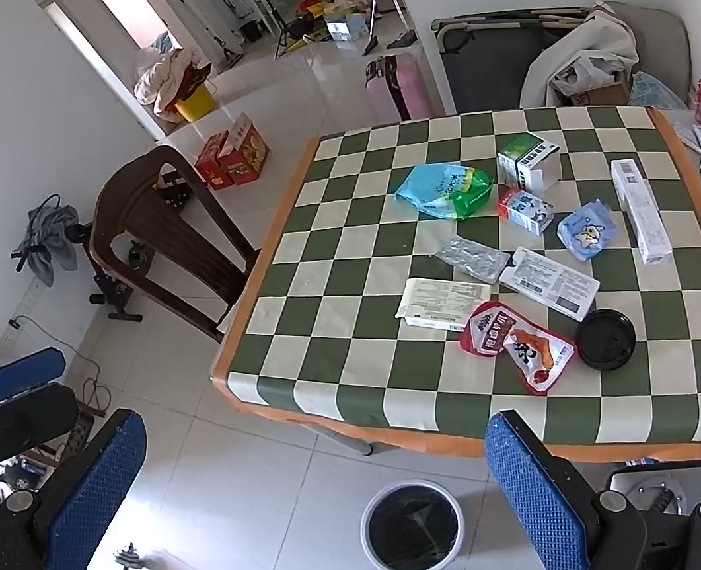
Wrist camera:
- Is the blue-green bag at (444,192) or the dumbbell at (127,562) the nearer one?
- The blue-green bag
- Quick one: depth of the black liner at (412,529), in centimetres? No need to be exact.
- Around 98 centimetres
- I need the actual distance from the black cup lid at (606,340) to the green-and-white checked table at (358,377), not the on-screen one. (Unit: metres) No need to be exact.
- Around 0.37 metres
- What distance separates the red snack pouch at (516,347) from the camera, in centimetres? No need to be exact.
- Around 52 centimetres
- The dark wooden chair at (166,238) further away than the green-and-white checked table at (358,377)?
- Yes
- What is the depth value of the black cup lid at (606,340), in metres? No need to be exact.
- Around 0.47 metres
